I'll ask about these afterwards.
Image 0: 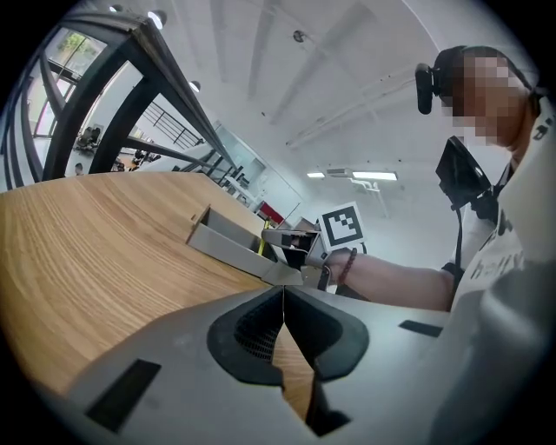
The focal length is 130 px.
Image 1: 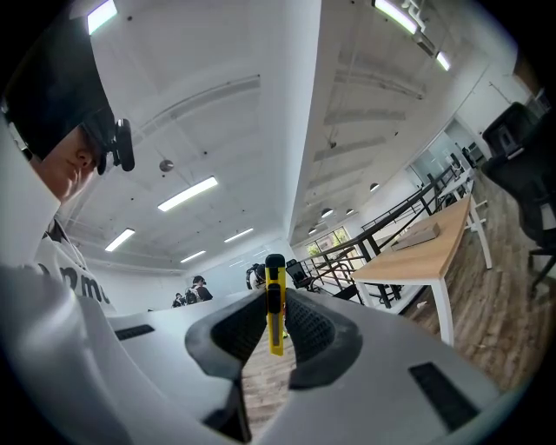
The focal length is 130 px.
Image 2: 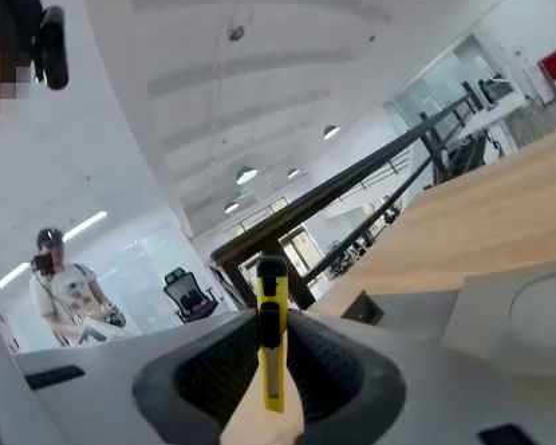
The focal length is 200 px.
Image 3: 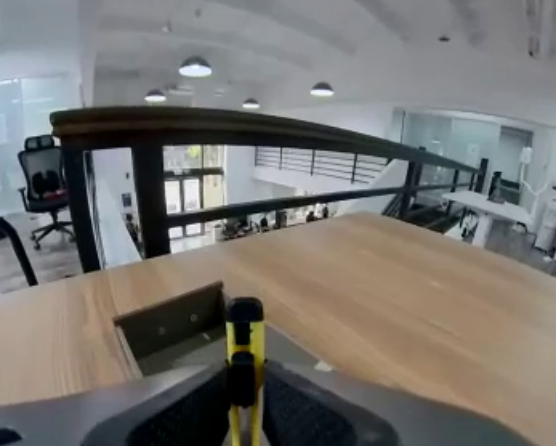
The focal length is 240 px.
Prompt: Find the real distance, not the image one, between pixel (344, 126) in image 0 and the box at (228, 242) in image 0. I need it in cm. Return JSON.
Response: {"value_cm": 328}

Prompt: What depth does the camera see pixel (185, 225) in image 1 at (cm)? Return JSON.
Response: {"value_cm": 412}

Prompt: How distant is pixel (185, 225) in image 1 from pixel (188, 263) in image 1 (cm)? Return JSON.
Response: {"value_cm": 256}

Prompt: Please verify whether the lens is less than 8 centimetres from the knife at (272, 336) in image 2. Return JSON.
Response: {"value": false}

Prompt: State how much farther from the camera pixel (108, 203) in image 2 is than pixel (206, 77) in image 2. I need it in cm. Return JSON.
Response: {"value_cm": 152}

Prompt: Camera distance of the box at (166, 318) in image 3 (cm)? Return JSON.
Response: {"value_cm": 20}

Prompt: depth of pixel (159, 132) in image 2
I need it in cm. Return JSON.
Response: {"value_cm": 289}

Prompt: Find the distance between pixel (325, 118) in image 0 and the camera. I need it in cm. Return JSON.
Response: {"value_cm": 236}

